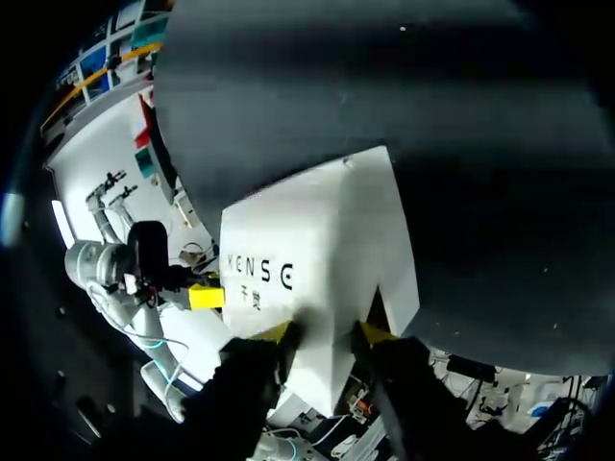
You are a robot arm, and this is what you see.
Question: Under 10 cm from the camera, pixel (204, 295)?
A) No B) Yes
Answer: A) No

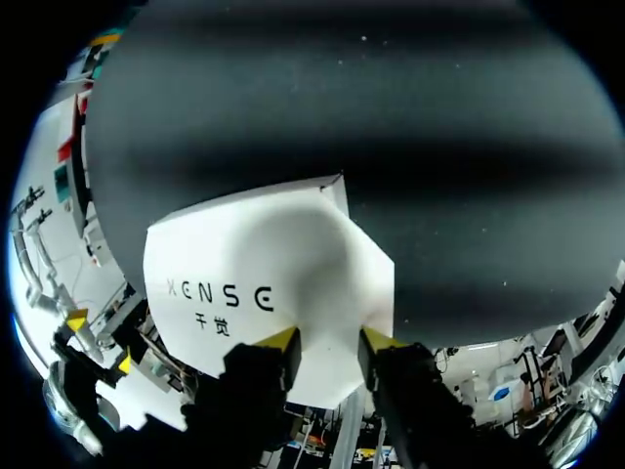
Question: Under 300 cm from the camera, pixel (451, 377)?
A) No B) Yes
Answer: B) Yes

